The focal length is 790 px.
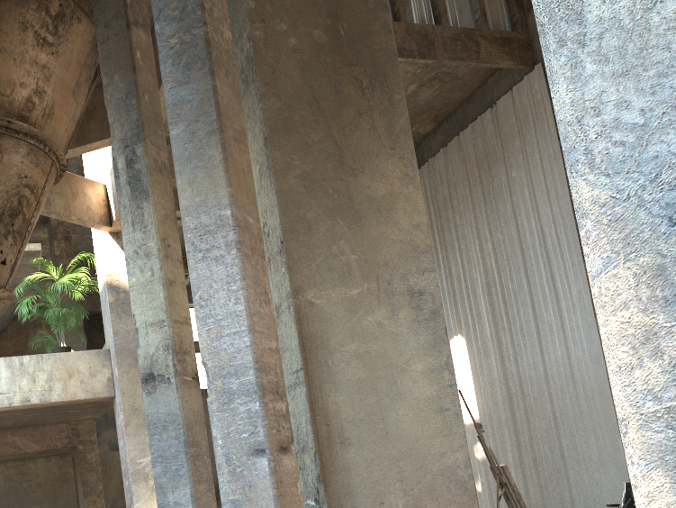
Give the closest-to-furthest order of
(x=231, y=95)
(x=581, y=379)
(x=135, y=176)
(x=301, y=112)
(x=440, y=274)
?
(x=231, y=95) → (x=301, y=112) → (x=135, y=176) → (x=581, y=379) → (x=440, y=274)

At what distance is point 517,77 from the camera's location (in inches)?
656

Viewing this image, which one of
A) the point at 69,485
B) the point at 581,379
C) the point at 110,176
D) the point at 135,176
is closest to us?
the point at 135,176

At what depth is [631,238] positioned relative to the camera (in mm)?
1517

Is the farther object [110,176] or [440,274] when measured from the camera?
[440,274]

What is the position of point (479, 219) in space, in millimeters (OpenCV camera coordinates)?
(3060, -720, 17613)

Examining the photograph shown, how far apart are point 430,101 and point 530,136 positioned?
288 centimetres

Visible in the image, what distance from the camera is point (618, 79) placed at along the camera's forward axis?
5.22 ft

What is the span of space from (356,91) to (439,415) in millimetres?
2291

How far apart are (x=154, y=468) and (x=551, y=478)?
38.3ft

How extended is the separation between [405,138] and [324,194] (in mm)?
794

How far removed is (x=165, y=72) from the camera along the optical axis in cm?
451

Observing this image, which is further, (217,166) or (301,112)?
(301,112)

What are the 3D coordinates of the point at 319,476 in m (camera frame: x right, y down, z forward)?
(-0.11, 1.35, 4.69)

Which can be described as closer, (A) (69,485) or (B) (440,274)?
(B) (440,274)

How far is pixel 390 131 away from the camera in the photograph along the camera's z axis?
570 centimetres

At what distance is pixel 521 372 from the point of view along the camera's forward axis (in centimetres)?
1619

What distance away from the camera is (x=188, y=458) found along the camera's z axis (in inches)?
216

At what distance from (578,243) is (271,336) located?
38.1ft

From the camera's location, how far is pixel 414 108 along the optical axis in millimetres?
18264

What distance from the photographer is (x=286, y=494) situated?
12.7ft

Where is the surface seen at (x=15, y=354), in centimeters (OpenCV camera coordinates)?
(-1084, 333, 2610)

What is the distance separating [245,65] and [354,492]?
9.65ft
